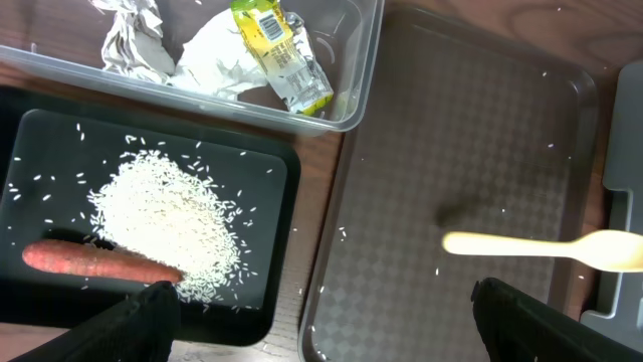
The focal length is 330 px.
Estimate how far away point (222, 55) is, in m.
0.309
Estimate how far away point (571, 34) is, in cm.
40.5
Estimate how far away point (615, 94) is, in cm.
41.3
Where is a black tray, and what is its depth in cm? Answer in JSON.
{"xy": [45, 301], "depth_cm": 29.5}
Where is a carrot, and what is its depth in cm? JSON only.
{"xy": [58, 256], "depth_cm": 28.1}
